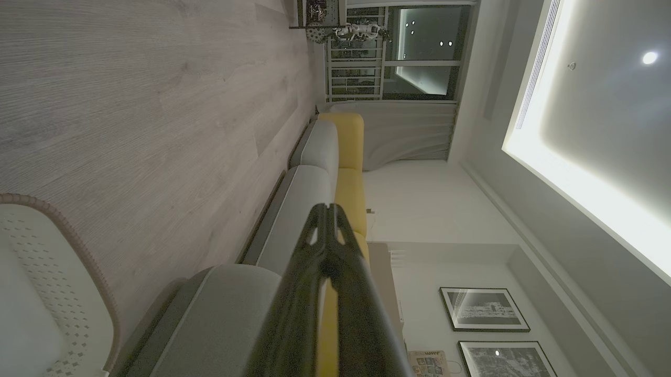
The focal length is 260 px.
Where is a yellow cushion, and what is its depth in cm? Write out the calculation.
Location: (348, 121)
Endpoints: (341, 113), (341, 167)
Span in the image = 167 - 113 = 54 px
Real span ~ 65.0 cm
Distance from the camera = focal length * real span / span in the image = 260 * 65.0 / 54 = 313.0 cm
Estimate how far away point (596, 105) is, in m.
2.22
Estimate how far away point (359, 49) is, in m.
3.63
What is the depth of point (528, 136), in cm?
300.6
